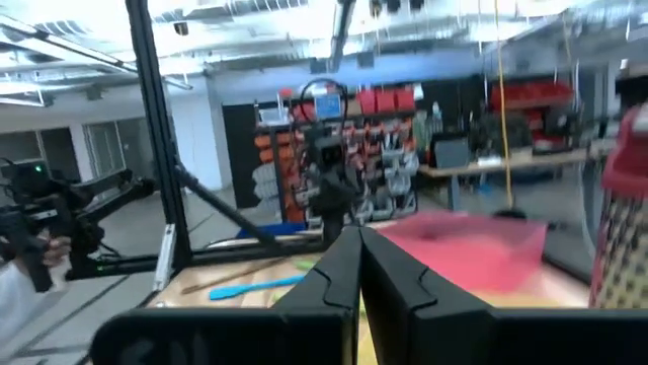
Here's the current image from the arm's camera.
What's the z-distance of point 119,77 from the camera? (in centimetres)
462.4 cm.

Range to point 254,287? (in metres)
0.618 m.

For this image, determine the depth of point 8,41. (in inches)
146.8 in.

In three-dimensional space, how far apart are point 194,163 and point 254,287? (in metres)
4.505 m.

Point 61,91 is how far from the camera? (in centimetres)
454.6 cm.

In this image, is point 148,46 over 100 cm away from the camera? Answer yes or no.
No.

